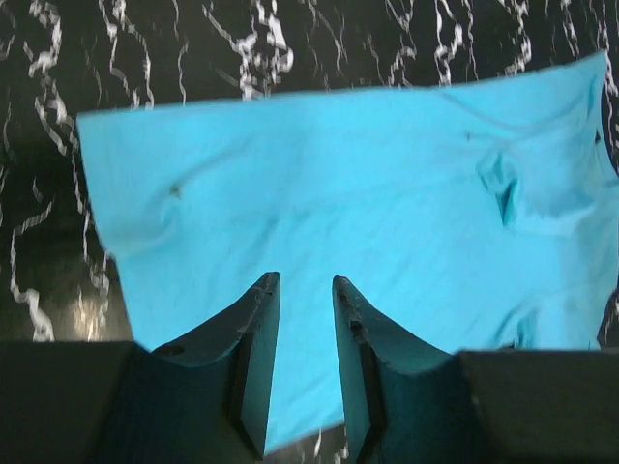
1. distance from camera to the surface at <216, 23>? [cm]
33.5 centimeters
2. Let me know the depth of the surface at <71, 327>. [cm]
29.2 centimeters
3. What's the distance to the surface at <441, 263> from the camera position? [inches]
16.2 inches
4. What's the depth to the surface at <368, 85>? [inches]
15.2 inches
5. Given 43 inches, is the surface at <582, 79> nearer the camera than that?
yes
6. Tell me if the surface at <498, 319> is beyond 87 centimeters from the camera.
no
